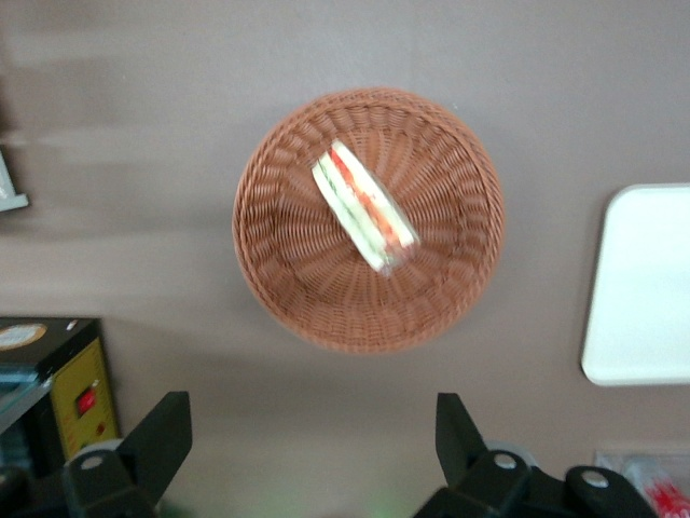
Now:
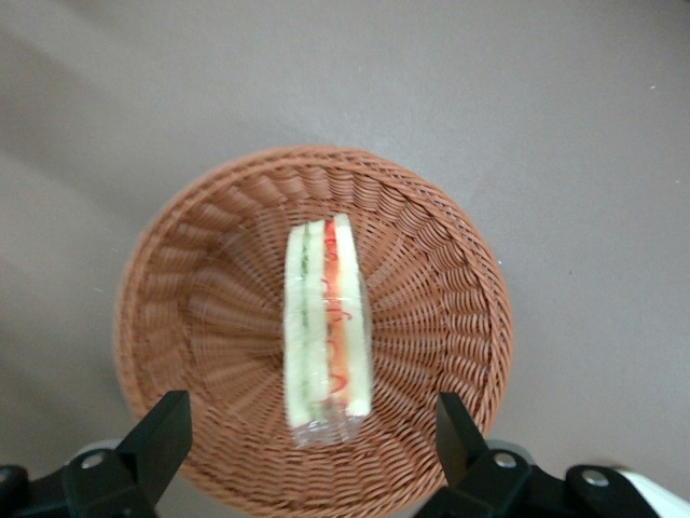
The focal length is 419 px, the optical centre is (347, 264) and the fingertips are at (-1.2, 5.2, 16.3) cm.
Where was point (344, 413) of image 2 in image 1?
[400, 247]
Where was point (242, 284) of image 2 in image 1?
[304, 223]
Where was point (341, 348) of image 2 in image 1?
[378, 214]
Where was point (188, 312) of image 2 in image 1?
[285, 260]
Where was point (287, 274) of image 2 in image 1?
[326, 197]
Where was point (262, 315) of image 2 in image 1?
[327, 235]
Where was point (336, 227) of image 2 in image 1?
[336, 150]
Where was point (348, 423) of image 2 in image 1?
[406, 250]
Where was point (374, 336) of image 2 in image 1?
[402, 204]
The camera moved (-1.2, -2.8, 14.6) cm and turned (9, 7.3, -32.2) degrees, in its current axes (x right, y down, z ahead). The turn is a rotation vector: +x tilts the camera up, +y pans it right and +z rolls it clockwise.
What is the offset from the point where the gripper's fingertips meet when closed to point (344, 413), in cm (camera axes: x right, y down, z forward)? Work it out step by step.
Match in image 1: (400, 247)
Lens distortion: small
Corrected for the turn = (400, 247) rotated by (-9, -7.3, 32.2) degrees = (332, 326)
Parallax in y = 326 - 413 = -87 px
Pixels from centre = 326 - 264 = 62 px
Depth = (focal length * move down - pixels from centre * move ahead) / parallax = (419 * (-2.8) - 62 * 14.6) / (-87) = (-1173.2 - 905.2) / (-87) = -2078.4 / (-87) = 23.9 cm
Right of the camera = (x - centre x) * depth / focal length = (344 - 347) * 23.9 / 419 = -0.2 cm
Down from the camera = (y - centre y) * depth / focal length = (413 - 264) * 23.9 / 419 = 8.5 cm
From the fingertips = (right, down, depth) - fingertips = (-0.2, 8.5, 23.9) - (-1.2, 5.2, 16.3) = (1.0, 3.3, 7.6) cm
Would closing now pinch that exact spot? no
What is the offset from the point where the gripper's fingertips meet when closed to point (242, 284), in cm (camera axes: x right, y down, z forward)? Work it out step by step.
Match in image 1: (304, 223)
Lens distortion: small
Corrected for the turn = (304, 223) rotated by (-9, -7.3, 32.2) degrees = (263, 254)
Parallax in y = 254 - 284 = -30 px
Pixels from centre = 254 - 264 = -10 px
Depth = (focal length * move down - pixels from centre * move ahead) / parallax = (419 * (-2.8) - (-10) * 14.6) / (-30) = (-1173.2 - (-146)) / (-30) = -1027.2 / (-30) = 34.2 cm
Right of the camera = (x - centre x) * depth / focal length = (242 - 347) * 34.2 / 419 = -8.6 cm
Down from the camera = (y - centre y) * depth / focal length = (284 - 264) * 34.2 / 419 = 1.6 cm
From the fingertips = (right, down, depth) - fingertips = (-8.6, 1.6, 34.2) - (-1.2, 5.2, 16.3) = (-7.4, -3.6, 17.9) cm
Would closing now pinch that exact spot? no
